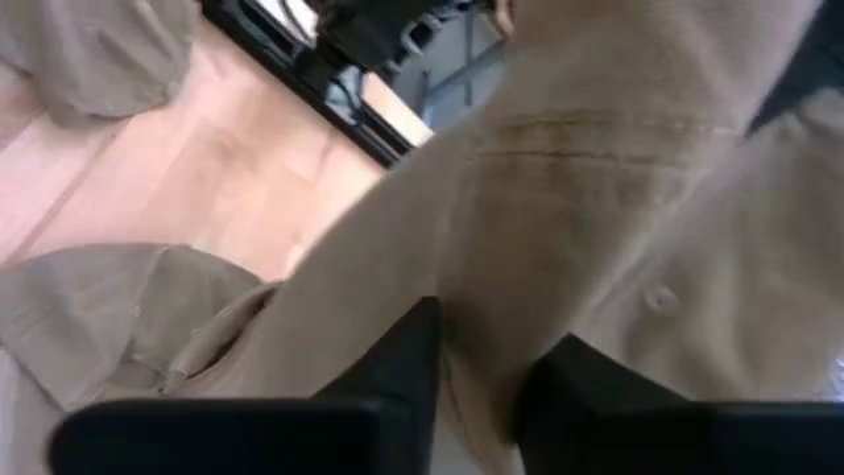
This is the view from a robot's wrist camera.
Taken left-right from the claw, the cloth seen at (x=594, y=217) is located 2 cm right.
Seen from the hand camera, aiming at the cloth seen at (x=594, y=217) calls for a shift up.
